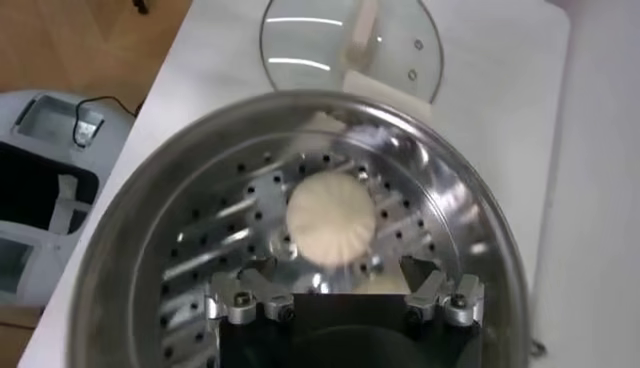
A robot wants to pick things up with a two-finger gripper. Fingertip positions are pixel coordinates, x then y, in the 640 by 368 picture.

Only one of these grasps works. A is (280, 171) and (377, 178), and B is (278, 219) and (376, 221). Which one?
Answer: B

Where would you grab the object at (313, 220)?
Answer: [[300, 174], [357, 265]]

